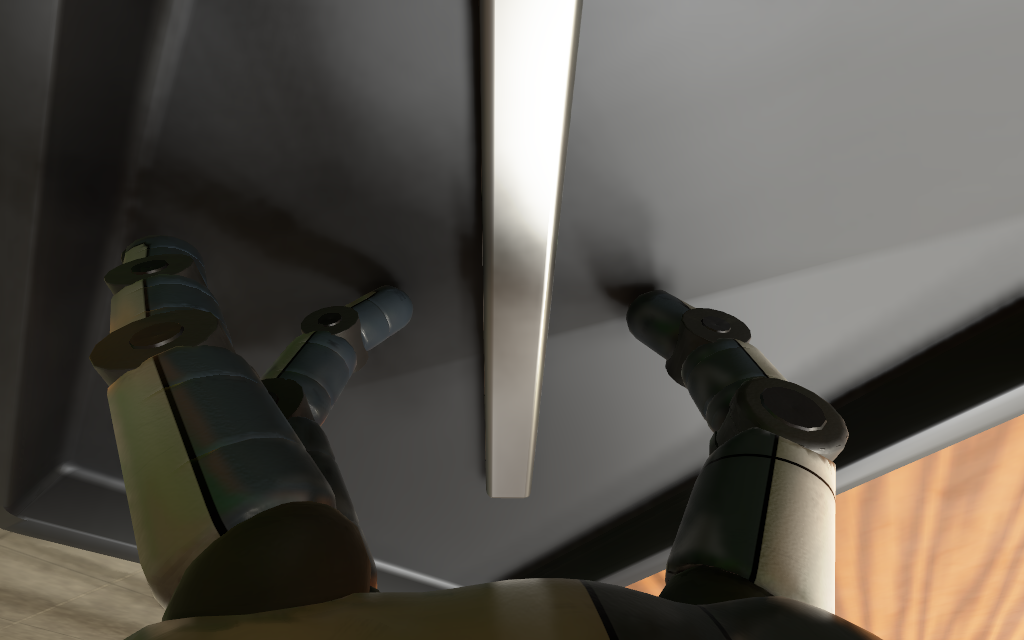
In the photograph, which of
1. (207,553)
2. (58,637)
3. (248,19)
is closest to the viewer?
(207,553)

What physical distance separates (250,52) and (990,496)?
42.2 cm

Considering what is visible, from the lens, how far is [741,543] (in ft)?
0.195

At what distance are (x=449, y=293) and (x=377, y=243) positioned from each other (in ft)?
0.099

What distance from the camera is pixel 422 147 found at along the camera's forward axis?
4.33 inches

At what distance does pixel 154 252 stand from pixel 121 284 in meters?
0.017

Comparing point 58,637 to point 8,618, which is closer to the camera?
point 8,618

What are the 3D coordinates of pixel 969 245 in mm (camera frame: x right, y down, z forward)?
(159, -26, 130)

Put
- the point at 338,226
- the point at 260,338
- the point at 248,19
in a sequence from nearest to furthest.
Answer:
the point at 248,19 → the point at 338,226 → the point at 260,338

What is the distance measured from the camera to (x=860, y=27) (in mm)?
95

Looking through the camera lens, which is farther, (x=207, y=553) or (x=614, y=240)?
(x=614, y=240)

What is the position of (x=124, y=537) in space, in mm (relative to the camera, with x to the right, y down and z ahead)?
(-199, 112, 192)

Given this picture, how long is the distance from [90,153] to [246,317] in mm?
63

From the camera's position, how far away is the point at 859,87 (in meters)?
0.103

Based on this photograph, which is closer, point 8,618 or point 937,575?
point 937,575

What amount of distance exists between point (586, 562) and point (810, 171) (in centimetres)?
23.5

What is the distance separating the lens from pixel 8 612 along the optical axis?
8.208 feet

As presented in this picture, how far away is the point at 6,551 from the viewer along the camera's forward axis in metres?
2.024

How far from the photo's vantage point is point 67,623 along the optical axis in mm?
2624

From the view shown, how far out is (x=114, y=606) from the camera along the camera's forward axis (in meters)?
2.463

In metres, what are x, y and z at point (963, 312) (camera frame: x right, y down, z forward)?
(0.176, -0.003, 0.146)

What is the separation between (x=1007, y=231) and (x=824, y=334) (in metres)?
0.060

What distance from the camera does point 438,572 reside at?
10.66 inches
